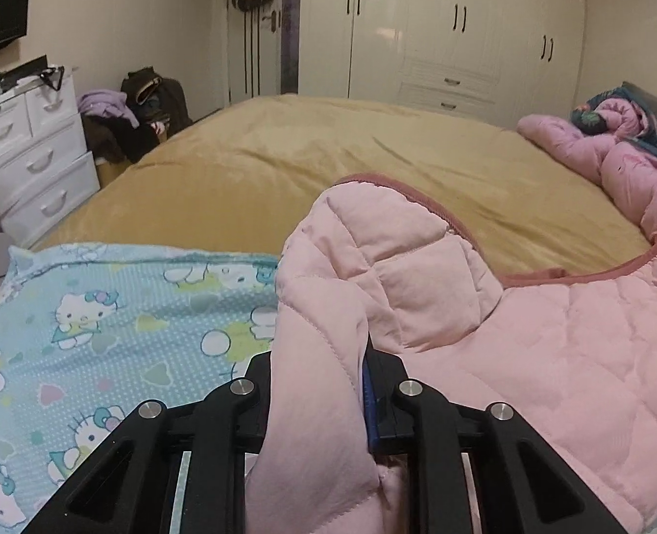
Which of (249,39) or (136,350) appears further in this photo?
(249,39)

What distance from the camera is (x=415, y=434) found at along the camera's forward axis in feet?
0.20

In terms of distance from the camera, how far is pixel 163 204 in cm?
45.8

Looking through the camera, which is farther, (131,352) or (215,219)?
(215,219)

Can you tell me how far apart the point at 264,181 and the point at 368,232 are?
17.57 inches

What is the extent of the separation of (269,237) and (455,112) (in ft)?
7.58

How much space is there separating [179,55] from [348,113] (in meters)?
1.94

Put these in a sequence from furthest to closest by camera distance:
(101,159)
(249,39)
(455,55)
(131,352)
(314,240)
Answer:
1. (249,39)
2. (455,55)
3. (101,159)
4. (131,352)
5. (314,240)

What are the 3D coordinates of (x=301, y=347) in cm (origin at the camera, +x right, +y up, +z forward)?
(-0.8, -2.4, 8.7)

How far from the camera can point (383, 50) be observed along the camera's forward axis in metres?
1.81

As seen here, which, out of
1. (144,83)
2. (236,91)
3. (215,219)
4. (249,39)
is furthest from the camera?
(236,91)

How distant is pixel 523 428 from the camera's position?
5.6cm

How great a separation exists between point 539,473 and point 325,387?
0.200 ft

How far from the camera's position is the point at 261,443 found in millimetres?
65

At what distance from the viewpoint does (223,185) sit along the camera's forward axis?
51.8 centimetres

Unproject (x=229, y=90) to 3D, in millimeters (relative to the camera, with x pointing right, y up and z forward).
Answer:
(-1025, 1822, 2626)

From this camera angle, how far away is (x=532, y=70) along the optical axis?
1.64 m

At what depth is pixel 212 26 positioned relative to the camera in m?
2.12

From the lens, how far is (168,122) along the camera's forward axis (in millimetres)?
1434

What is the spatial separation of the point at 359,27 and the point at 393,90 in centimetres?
57.6

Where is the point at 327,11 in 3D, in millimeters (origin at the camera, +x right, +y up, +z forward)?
(-3, 1881, 1635)

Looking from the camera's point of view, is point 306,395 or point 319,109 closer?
point 306,395

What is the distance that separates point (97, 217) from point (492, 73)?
2.61 m
